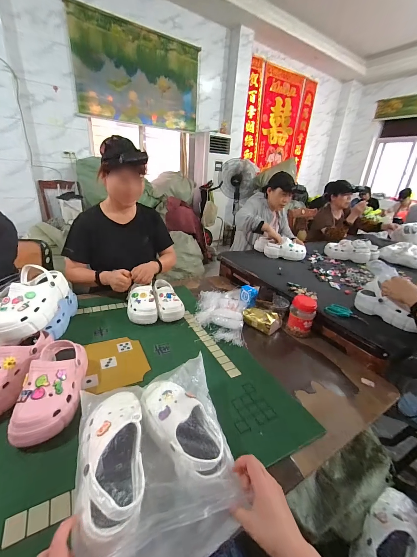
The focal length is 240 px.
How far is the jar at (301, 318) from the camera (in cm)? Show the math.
Endpoints: (307, 295), (294, 335)
True span: about 16.8 cm
Span in pixels = sqrt((307 - 294)^2 + (335 - 295)^2) = 42 px
Distance from the camera = focal length * true span / span in pixels = 240 * 16.8 / 42 = 96.0 cm
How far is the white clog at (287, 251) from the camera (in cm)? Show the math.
Endpoints: (264, 246), (306, 252)
True span: about 28.2 cm
Span in pixels = sqrt((306 - 264)^2 + (252 - 246)^2) = 42 px
Distance from the camera = focal length * true span / span in pixels = 240 * 28.2 / 42 = 161.1 cm
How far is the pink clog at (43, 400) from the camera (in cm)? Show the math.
Endpoints: (66, 340), (26, 448)
True span: about 27.6 cm
Span in pixels = sqrt((66 - 26)^2 + (448 - 340)^2) = 115 px
Distance from the camera = focal length * true span / span in pixels = 240 * 27.6 / 115 = 57.6 cm
